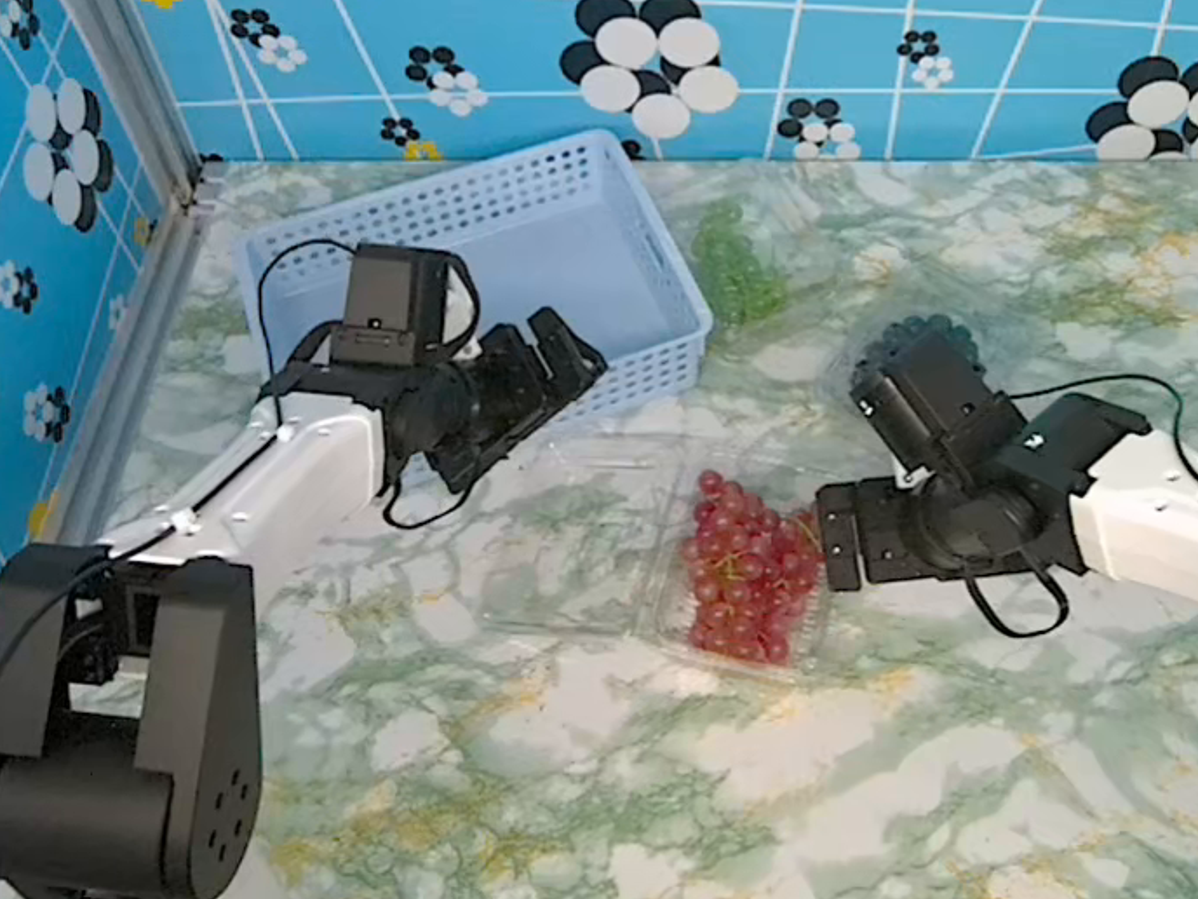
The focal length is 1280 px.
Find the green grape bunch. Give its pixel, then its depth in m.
(733, 274), 1.126 m
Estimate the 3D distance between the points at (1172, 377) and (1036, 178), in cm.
24.5
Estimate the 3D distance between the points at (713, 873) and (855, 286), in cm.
50.4
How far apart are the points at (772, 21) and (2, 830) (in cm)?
87.3
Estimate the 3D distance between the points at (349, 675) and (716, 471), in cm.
30.2
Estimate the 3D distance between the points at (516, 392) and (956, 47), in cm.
55.8
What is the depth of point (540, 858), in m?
0.842
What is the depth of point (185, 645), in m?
0.471
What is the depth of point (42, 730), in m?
0.470
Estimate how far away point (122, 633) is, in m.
0.507
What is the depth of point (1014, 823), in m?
0.852
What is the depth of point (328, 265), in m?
1.132
